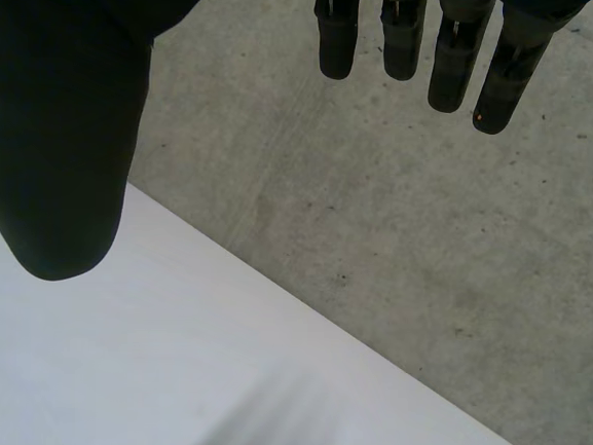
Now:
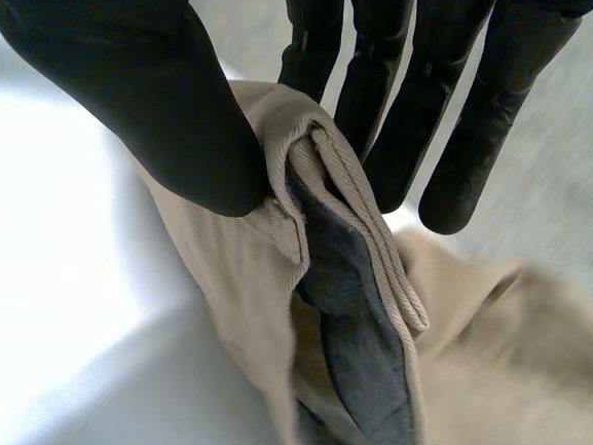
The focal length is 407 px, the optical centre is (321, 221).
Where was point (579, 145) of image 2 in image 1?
[426, 236]
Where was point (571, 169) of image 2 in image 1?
[424, 256]
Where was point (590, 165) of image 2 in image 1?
[437, 252]
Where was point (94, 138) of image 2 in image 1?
out of view
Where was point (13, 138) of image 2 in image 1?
out of view
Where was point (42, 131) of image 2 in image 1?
out of view
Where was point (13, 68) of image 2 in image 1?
out of view
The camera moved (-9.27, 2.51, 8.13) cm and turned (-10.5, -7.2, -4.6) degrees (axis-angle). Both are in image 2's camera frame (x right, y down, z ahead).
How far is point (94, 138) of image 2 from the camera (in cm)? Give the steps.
In image 1: out of view, so can't triangulate
Estimated depth ≈ 31.4 cm
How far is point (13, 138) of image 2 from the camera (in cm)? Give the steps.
In image 1: out of view, so can't triangulate
Estimated depth ≈ 27.8 cm
